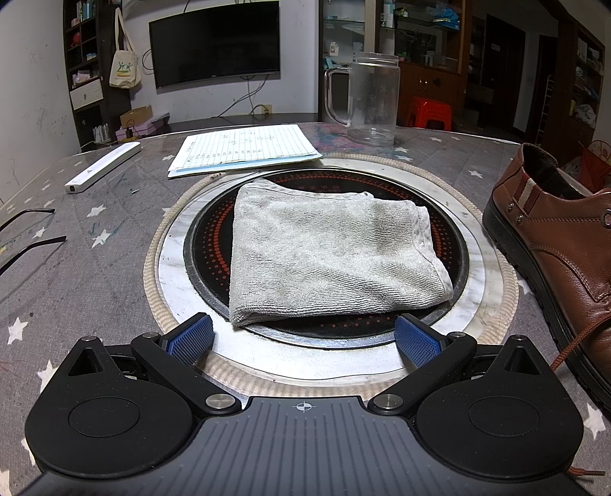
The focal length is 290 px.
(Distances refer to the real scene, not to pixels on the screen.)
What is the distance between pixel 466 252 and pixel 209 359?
0.199 m

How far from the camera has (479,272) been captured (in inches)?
7.22

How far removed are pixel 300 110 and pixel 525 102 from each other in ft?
13.332

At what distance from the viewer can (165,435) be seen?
45mm

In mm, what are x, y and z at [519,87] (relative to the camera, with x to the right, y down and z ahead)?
(3576, -2736, 3101)

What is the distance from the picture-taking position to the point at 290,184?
11.27 inches

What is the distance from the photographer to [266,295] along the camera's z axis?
15.5 centimetres

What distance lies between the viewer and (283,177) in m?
0.298

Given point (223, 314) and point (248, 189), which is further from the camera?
point (248, 189)

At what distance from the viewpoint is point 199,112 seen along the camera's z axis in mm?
2039

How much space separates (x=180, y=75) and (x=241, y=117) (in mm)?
642

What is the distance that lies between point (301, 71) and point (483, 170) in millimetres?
2032

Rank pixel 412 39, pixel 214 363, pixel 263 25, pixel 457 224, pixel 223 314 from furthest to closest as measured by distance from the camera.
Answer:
pixel 412 39 → pixel 263 25 → pixel 457 224 → pixel 223 314 → pixel 214 363

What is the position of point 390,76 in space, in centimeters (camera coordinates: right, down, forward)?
(12.0, -24.7, 33.4)

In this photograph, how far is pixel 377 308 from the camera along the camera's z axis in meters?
0.154

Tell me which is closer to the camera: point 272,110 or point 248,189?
point 248,189

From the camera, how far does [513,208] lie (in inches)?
6.89

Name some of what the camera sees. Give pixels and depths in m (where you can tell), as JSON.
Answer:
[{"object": "folded grey towel", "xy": [328, 256], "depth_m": 0.183}, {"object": "brown shoe", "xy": [565, 252]}]
